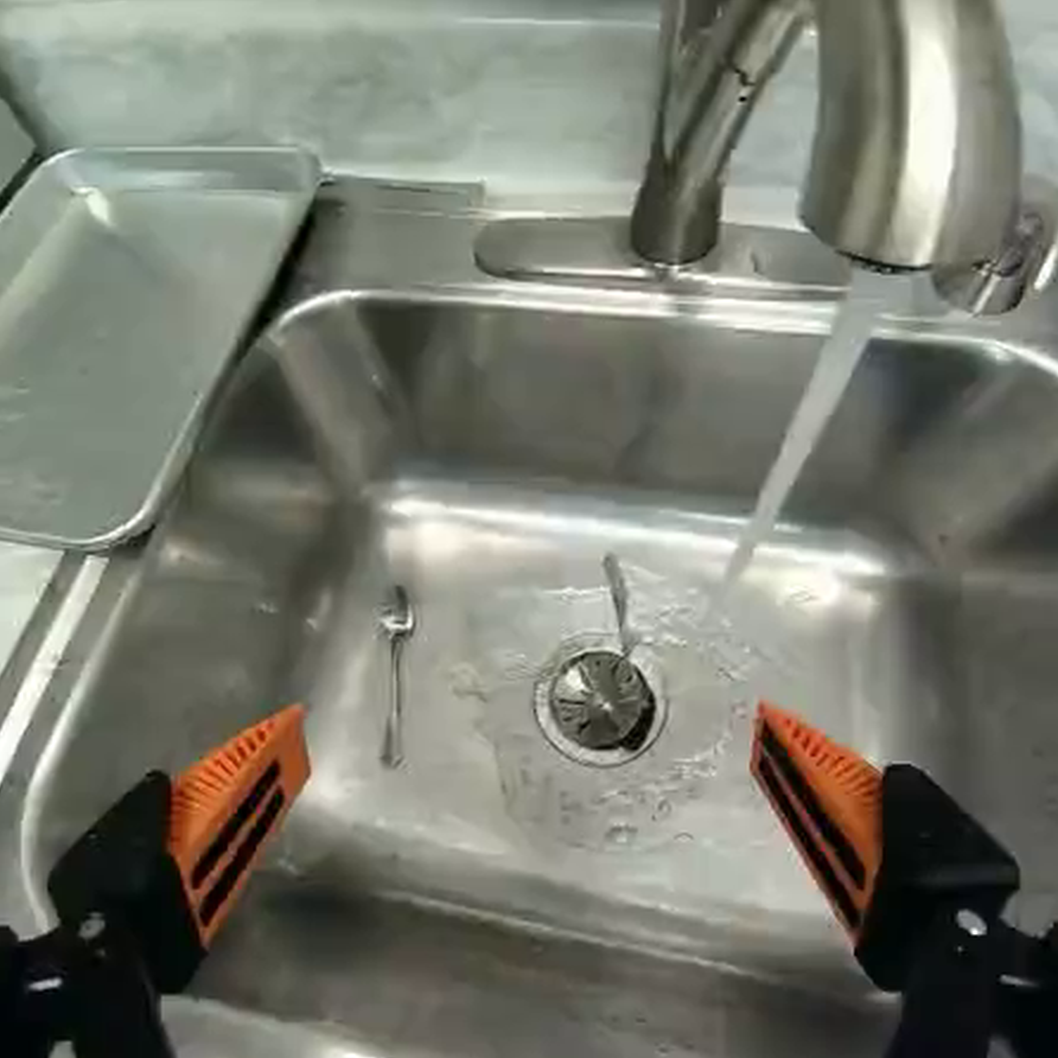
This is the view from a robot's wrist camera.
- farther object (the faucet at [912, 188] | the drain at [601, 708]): drain
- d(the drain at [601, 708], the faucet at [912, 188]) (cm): 40.5
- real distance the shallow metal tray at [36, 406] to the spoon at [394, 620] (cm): 28.5
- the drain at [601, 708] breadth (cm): 11.0
